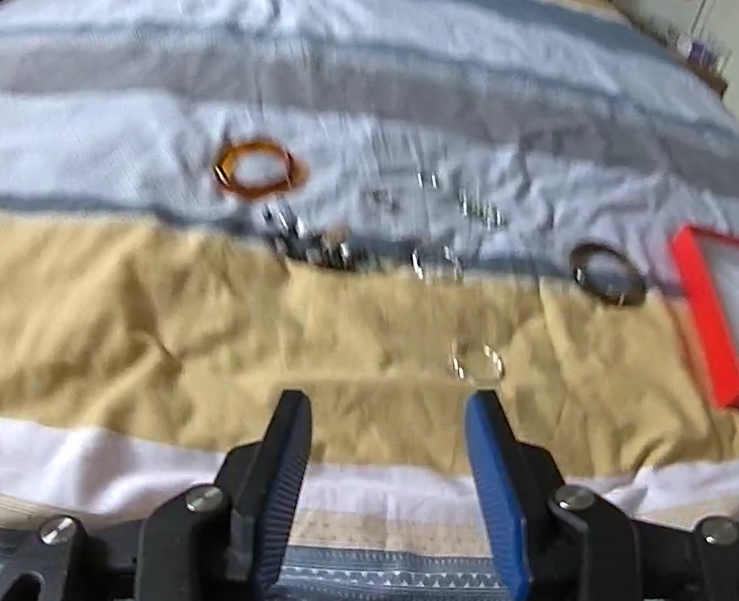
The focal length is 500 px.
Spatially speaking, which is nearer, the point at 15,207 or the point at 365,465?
the point at 365,465

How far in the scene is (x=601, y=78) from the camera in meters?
0.765

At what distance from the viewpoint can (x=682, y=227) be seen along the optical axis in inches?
17.69

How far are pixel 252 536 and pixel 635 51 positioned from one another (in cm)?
129.6

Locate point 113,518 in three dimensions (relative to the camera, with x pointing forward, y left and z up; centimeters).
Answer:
(22.2, 13.5, -11.6)

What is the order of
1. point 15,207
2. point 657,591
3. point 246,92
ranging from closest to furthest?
point 657,591 → point 15,207 → point 246,92

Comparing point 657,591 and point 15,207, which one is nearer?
point 657,591

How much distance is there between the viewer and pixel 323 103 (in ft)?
1.726

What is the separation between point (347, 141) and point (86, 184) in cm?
25.4

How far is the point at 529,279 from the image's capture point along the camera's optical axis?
40.6 cm

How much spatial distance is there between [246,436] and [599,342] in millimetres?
277

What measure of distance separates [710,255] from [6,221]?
0.702m

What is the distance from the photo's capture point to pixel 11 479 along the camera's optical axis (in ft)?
0.706

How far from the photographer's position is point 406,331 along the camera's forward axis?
34.2 centimetres

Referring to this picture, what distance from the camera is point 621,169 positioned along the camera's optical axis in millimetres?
548

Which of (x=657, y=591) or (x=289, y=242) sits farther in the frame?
(x=289, y=242)

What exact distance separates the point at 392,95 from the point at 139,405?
0.461 m

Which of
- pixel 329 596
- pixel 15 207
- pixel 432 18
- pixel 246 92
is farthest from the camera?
pixel 432 18

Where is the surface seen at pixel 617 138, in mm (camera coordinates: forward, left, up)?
(607, -343, 221)

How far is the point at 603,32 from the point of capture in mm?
1040

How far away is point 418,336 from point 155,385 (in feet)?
0.578

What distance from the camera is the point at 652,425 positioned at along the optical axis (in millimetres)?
320

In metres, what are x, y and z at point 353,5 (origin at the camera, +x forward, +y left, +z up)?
(0.807, 0.034, 0.539)
